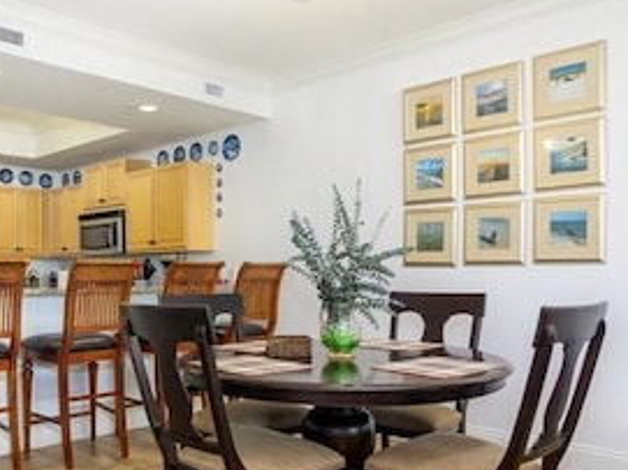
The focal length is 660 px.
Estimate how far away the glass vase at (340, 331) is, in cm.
245.7
